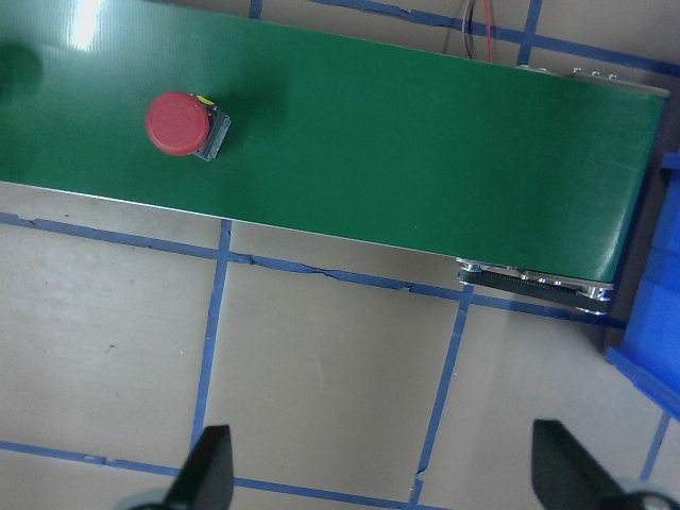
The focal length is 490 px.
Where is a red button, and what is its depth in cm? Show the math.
Location: (177, 126)
Opposite edges: (154, 100), (200, 146)
Apparent span = sqrt((200 - 154)^2 + (146 - 100)^2) = 65 px
True span ≈ 4.1 cm
Depth = focal length * true span / apparent span = 490 * 4.1 / 65 = 30.9 cm
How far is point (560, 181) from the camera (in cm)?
38.8
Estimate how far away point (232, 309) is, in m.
0.480
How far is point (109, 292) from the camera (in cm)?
47.4
